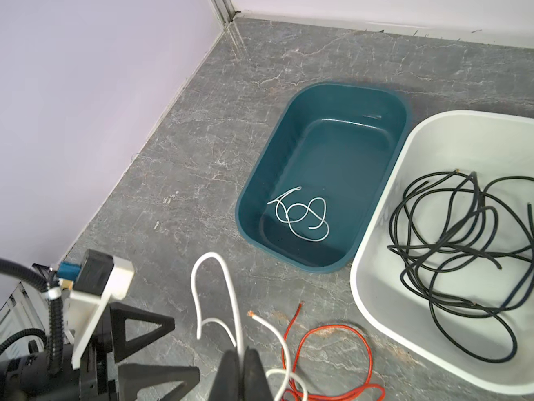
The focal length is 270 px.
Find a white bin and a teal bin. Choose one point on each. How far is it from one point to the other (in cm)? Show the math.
White bin: pixel (497, 145), depth ≈ 30.7 cm
Teal bin: pixel (336, 140), depth ≈ 42.1 cm
Difference across the image ≈ 14.3 cm
Depth difference = 42.1 − 30.7 = 11.4 cm
Straight-line distance = √(difference across the image² + depth difference²) = √(14.3² + 11.4²) = 18.3 cm
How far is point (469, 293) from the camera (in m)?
0.293
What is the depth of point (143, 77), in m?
0.624
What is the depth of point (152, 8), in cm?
57.9
